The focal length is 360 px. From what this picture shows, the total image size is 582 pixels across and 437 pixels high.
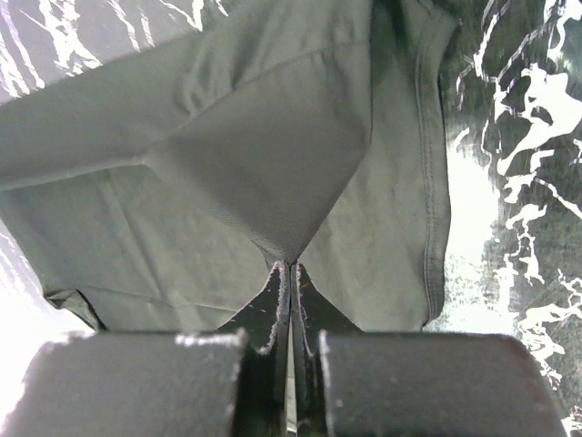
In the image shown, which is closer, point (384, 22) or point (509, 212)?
point (384, 22)

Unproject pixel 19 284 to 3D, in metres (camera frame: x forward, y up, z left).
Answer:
(0.605, -0.107, 0.473)

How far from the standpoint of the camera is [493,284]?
0.247 metres

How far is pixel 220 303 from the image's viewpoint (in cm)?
39.0

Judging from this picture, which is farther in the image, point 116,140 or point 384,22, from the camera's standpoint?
point 116,140

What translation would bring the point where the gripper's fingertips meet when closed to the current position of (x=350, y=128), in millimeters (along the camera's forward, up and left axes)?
(64, 75, -35)

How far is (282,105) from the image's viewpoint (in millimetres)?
224

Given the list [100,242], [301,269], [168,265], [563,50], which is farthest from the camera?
[100,242]

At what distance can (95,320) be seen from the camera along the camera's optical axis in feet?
1.756

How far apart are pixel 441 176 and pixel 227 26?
0.564 feet

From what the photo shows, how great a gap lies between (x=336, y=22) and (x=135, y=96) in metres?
0.182

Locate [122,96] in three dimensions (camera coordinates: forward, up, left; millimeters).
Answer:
(300, 106, 146)

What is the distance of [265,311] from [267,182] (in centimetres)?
9.5

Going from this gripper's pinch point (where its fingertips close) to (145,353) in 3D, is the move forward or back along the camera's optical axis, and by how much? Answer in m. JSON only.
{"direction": "back", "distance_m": 0.116}

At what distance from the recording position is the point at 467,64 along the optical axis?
0.632ft

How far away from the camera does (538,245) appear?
0.222 metres

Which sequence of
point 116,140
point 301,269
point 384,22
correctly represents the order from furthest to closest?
point 116,140 > point 384,22 > point 301,269

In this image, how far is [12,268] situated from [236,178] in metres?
0.600

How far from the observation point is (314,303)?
0.097 meters

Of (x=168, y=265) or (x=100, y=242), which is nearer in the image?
(x=168, y=265)

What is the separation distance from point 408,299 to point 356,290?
0.042 m

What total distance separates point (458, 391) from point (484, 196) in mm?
220

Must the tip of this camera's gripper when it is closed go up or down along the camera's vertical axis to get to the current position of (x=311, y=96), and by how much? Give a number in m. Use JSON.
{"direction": "up", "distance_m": 0.097}

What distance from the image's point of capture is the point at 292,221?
0.158 meters

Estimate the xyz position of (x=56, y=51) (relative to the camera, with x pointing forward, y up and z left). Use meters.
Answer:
(0.313, 0.152, 0.212)

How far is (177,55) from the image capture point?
0.262 m

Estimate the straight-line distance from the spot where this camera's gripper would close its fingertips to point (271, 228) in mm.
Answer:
20
